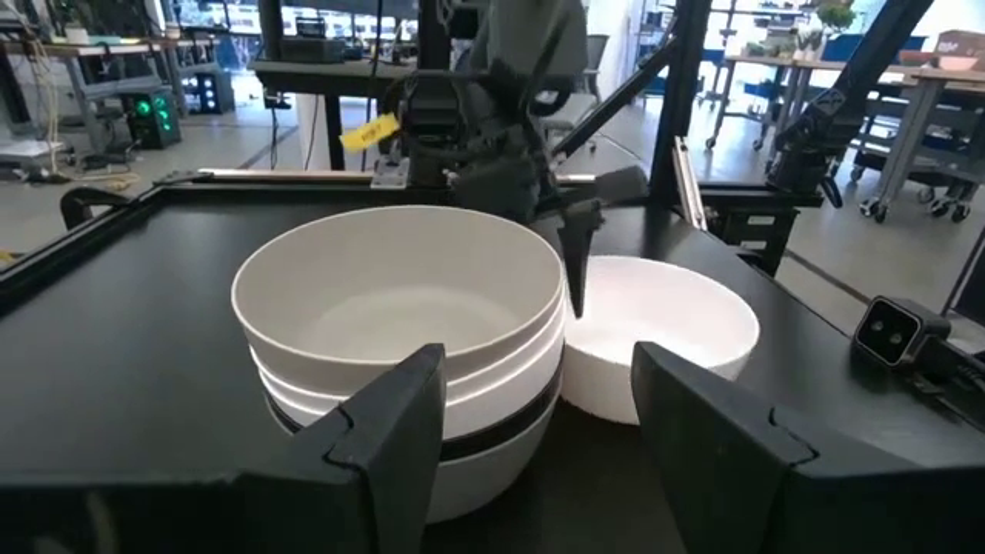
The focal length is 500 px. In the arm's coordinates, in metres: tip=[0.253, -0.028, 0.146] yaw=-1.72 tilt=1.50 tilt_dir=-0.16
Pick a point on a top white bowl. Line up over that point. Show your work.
Top white bowl: at (380, 282)
Spot straight below the gripper: below the picture
Gap right in the picture ~ -0.080 m
Gap up in the picture ~ 0.194 m
Picture right, in the arm's axes = (cos(yaw), sin(yaw)) = (cos(-1.72), sin(-1.72)) = (-0.149, -0.989)
Picture up, in the arm's axes = (-sin(yaw), cos(yaw)) = (0.989, -0.149)
Move = gap right * picture right + gap up * picture up = -0.080 * (-0.149, -0.989) + 0.194 * (0.989, -0.149) = (0.204, 0.050) m
Target = tip + move = (0.253, -0.028) + (0.204, 0.050) = (0.457, 0.022) m
Distance to move = sqrt(0.204**2 + 0.050**2) = 0.210 m
Lined up already (within 0.02 m)? 0.210 >= 0.02, so no
